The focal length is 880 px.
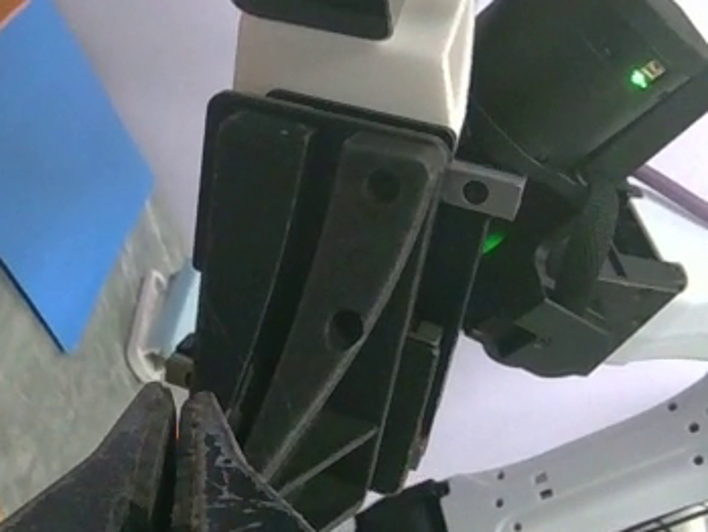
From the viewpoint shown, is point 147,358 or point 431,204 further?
point 147,358

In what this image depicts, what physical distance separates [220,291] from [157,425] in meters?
0.09

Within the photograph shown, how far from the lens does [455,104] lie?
21.6cm

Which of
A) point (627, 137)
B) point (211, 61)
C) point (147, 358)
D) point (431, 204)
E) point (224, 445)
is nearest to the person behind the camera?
point (224, 445)

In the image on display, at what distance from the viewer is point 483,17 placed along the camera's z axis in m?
0.28

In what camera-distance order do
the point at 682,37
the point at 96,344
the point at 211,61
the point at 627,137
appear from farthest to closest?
the point at 211,61, the point at 96,344, the point at 627,137, the point at 682,37

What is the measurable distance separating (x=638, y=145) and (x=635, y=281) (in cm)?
6.4

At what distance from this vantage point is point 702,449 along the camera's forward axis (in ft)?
1.69

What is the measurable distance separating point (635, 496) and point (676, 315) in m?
0.21

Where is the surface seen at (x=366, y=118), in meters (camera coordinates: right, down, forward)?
(0.002, -0.035, 0.214)

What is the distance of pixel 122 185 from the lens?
59.4cm

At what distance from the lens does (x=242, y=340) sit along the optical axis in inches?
7.96

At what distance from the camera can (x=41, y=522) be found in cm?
8.2

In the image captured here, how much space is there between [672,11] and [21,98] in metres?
0.38

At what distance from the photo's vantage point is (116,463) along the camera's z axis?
100 millimetres

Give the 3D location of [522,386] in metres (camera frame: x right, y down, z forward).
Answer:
(0.159, 0.118, 0.879)

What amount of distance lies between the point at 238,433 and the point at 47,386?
276 millimetres

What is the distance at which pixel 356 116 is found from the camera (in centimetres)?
21.4

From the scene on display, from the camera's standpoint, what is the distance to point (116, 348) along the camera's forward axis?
1.756ft

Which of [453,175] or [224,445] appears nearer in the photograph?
[224,445]

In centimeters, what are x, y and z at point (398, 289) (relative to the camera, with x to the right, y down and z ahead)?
(1.0, 0.6, 21.4)

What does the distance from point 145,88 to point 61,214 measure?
0.26 meters

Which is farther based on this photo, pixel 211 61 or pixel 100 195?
pixel 211 61
